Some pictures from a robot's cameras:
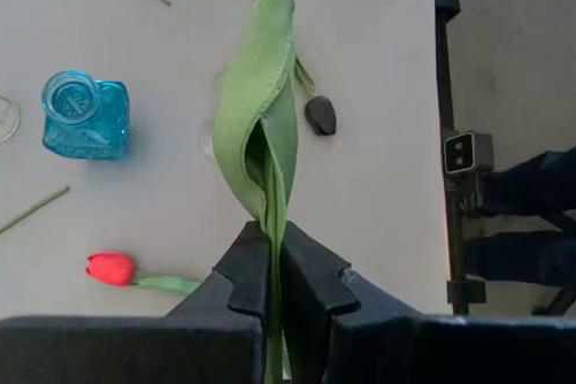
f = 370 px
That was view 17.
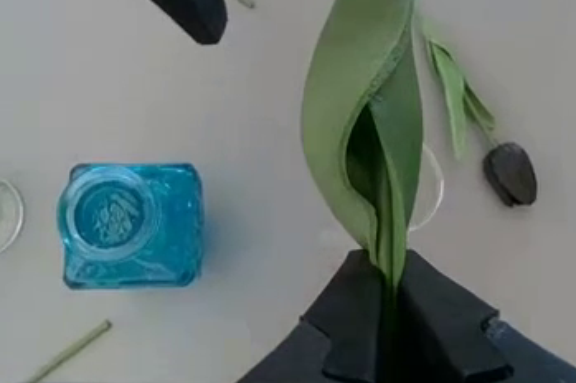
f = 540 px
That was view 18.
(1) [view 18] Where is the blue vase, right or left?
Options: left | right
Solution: left
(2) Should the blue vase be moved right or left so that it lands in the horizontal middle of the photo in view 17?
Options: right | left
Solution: right
